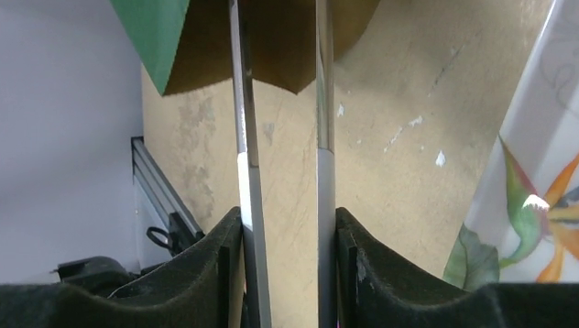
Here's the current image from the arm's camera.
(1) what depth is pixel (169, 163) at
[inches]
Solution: about 21.0 inches
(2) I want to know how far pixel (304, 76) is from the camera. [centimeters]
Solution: about 23.2 centimeters
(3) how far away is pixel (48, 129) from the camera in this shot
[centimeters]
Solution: about 58.1 centimeters
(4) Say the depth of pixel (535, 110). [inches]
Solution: about 5.2 inches
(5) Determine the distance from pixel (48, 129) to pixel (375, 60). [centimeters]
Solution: about 54.8 centimeters
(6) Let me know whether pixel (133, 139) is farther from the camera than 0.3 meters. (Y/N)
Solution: Y
